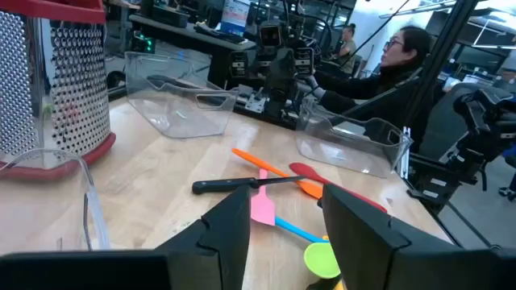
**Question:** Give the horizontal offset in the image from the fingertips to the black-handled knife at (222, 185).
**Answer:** 6.6 centimeters to the left

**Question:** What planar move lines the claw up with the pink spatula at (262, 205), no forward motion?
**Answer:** 0.8 centimeters to the left, then 14.4 centimeters down

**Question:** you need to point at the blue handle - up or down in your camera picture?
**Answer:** down

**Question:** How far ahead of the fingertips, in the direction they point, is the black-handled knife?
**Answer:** 25.0 centimeters

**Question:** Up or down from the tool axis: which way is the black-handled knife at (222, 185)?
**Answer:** down

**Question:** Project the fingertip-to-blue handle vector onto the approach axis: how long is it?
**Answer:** 19.4 centimeters

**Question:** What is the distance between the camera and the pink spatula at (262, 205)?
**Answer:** 36.6 centimeters

